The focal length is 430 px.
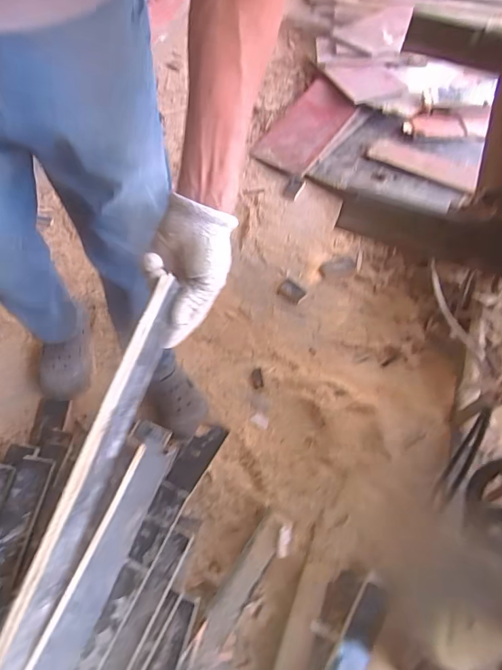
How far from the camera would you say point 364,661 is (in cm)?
83.6

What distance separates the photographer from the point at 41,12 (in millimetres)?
425

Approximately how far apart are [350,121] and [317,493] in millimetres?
1394

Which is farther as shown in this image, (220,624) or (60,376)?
(60,376)

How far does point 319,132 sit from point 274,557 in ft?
4.92

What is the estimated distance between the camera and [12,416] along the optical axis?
3.587 ft

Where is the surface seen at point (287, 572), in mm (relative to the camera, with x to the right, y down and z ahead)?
(78, 513, 938)

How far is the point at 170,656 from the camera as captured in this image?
752 mm

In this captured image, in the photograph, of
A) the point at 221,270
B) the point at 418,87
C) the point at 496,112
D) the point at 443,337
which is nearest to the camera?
the point at 221,270

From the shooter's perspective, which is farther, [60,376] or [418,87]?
[418,87]

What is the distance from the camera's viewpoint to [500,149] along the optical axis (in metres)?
0.66

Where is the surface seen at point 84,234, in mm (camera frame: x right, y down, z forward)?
(-285, -171, 743)

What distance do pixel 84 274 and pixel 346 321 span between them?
818 millimetres

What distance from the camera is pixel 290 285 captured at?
4.537 ft

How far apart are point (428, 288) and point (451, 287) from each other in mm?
84

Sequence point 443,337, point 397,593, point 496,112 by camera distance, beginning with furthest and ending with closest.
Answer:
point 443,337 > point 397,593 > point 496,112

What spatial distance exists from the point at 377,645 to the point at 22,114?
104.5 centimetres

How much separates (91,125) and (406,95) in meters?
1.60

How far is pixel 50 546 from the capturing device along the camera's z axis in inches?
15.16

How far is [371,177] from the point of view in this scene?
5.091ft

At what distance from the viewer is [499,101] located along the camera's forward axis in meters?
0.72

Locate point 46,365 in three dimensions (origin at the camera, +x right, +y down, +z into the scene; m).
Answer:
(-0.521, 0.077, 1.108)
